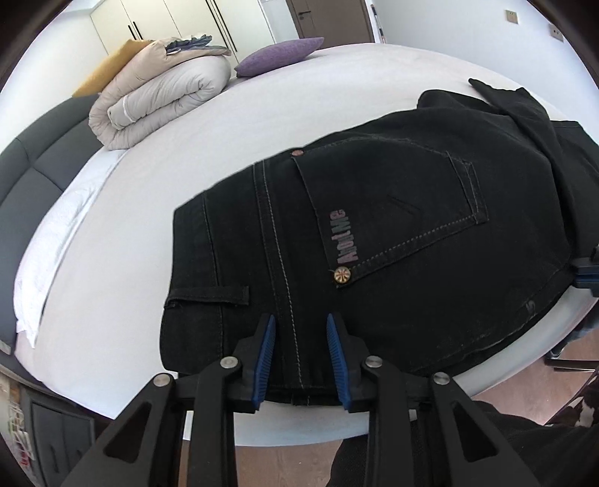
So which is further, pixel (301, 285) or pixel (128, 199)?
pixel (128, 199)
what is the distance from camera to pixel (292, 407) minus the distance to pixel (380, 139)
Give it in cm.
-5.5cm
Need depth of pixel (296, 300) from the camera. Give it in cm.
12.3cm
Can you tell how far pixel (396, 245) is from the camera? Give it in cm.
12.6cm
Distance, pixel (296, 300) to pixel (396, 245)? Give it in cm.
6.6cm
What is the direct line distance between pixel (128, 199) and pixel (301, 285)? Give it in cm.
44.6cm
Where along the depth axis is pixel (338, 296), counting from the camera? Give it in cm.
12.3cm
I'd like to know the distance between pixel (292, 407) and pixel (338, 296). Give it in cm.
7.0cm
